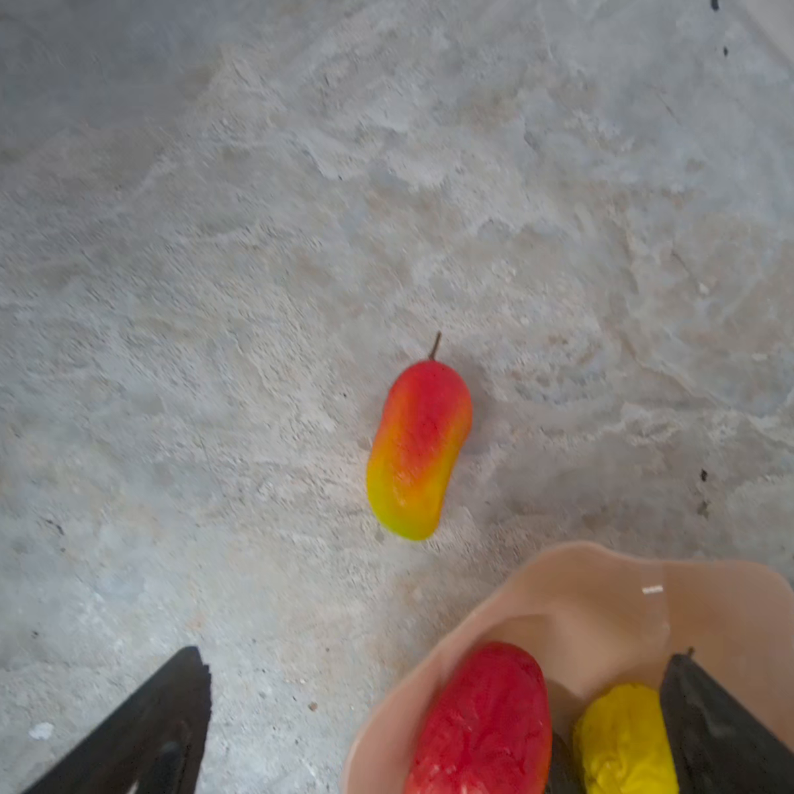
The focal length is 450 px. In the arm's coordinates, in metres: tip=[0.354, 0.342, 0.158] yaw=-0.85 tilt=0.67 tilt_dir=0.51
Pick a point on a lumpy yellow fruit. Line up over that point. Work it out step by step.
Lumpy yellow fruit: at (624, 743)
Going straight down, the gripper lands at: (407, 570)
Gap right in the picture ≈ 0.091 m
Gap up in the picture ≈ -0.064 m
Picture right, in the arm's axes = (cos(yaw), sin(yaw)) = (cos(-0.85), sin(-0.85)) = (0.660, -0.751)
Picture up, in the arm's axes = (-sin(yaw), cos(yaw)) = (0.751, 0.660)
Move = gap right * picture right + gap up * picture up = 0.091 * (0.660, -0.751) + (-0.064) * (0.751, 0.660) = (0.012, -0.111) m
Target = tip + move = (0.354, 0.342) + (0.012, -0.111) = (0.366, 0.231) m
Length of the move = sqrt(0.012^2 + (-0.111)^2) = 0.112 m
Lined up already (within 0.02 m)? 0.112 >= 0.02, so no
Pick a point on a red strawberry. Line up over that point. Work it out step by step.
Red strawberry: at (482, 722)
Going straight down, the gripper lands at: (407, 570)
Gap right in the picture ≈ 0.026 m
Gap up in the picture ≈ -0.047 m
Picture right, in the arm's axes = (cos(yaw), sin(yaw)) = (cos(-0.85), sin(-0.85)) = (0.660, -0.751)
Picture up, in the arm's axes = (-sin(yaw), cos(yaw)) = (0.751, 0.660)
Move = gap right * picture right + gap up * picture up = 0.026 * (0.660, -0.751) + (-0.047) * (0.751, 0.660) = (-0.018, -0.051) m
Target = tip + move = (0.354, 0.342) + (-0.018, -0.051) = (0.336, 0.291) m
Length of the move = sqrt((-0.018)^2 + (-0.051)^2) = 0.054 m
Lined up already (within 0.02 m)? 0.054 >= 0.02, so no
